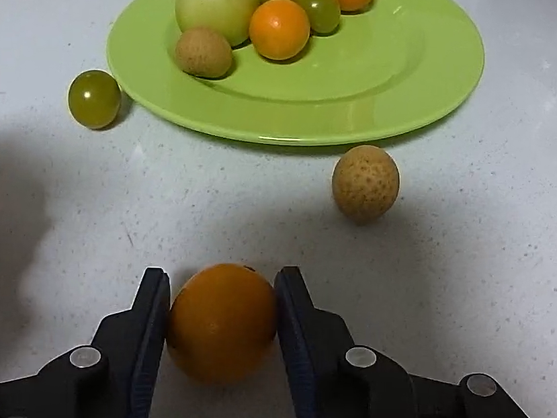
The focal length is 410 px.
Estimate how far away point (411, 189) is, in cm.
15.6
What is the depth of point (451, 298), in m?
0.123
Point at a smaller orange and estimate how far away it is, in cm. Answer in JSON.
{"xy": [222, 324], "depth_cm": 9.8}
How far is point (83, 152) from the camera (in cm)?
19.3
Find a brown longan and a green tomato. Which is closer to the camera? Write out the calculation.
Brown longan: pixel (367, 181), depth ≈ 13.6 cm
Green tomato: pixel (93, 99), depth ≈ 18.8 cm
Comparison: 13.6 < 18.8
Answer: brown longan
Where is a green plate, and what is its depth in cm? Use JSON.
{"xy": [404, 87], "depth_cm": 18.1}
